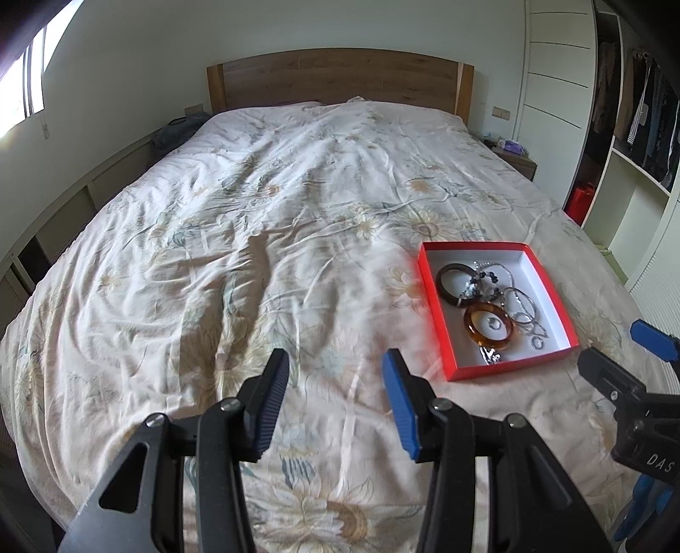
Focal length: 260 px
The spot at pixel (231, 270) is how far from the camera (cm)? The spot at pixel (231, 270) has a depth from the camera of 36.1 cm.
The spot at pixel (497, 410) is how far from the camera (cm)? The spot at pixel (497, 410) has a depth from the camera of 22.9 cm.
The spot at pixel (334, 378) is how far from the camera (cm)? The spot at pixel (334, 378) has a depth from the camera of 27.2 cm.
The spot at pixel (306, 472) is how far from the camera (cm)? The spot at pixel (306, 472) has a depth from the camera of 19.4 cm.
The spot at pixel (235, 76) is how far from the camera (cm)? The spot at pixel (235, 76) has a depth from the camera of 129.2 cm.
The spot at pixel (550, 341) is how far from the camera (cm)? The spot at pixel (550, 341) has a depth from the camera of 28.0 cm.
